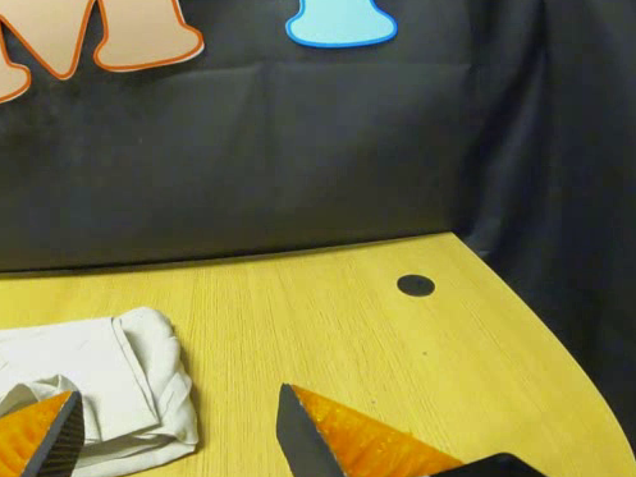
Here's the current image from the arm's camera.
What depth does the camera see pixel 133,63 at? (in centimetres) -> 44 centimetres
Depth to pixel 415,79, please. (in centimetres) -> 55 centimetres
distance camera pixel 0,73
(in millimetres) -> 374 millimetres
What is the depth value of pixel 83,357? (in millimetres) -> 323 millimetres
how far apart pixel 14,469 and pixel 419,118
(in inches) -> 24 inches
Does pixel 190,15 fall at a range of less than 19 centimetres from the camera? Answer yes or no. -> no
